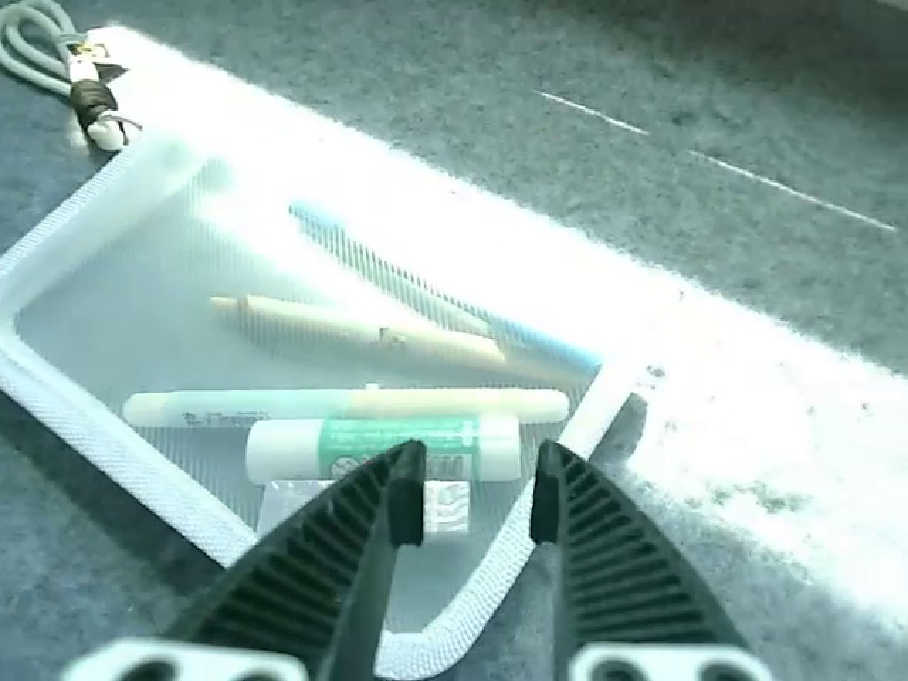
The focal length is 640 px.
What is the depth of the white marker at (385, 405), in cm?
21.4
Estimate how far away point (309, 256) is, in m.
0.249
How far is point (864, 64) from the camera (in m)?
0.303
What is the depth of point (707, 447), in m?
0.210
